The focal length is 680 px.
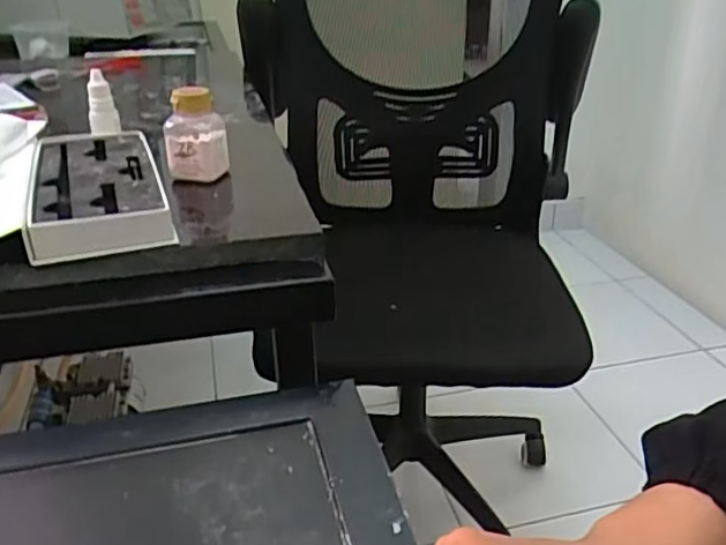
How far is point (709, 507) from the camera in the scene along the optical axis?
0.940ft

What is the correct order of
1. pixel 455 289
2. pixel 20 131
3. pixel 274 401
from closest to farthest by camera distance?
1. pixel 274 401
2. pixel 20 131
3. pixel 455 289

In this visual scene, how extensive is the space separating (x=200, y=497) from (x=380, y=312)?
2.556 feet

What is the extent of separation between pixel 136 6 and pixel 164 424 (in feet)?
3.693

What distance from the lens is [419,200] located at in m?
1.288

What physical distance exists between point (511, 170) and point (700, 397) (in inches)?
32.18

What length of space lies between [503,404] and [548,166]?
0.458m

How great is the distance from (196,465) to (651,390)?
143.7cm

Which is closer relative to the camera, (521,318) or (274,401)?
(274,401)

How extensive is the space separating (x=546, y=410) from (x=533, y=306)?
25.7 cm

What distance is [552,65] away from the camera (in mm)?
1125

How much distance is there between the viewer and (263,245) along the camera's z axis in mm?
470

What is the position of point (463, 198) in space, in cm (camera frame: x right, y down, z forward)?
(19.1, -14.1, 129.0)

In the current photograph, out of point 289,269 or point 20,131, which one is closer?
point 289,269

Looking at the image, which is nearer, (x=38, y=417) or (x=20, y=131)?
(x=20, y=131)

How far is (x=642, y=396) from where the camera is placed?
1579 millimetres

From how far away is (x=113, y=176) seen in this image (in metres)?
0.514

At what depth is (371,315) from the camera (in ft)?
3.661

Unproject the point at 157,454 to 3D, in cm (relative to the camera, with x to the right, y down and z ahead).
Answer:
(-11.3, 10.0, 38.4)

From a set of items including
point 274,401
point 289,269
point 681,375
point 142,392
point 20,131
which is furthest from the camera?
point 681,375

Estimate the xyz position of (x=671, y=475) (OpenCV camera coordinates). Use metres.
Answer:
(0.143, 0.094, 0.312)

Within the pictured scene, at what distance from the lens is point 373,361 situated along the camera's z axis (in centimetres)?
94.0

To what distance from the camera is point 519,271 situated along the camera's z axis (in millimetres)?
1196
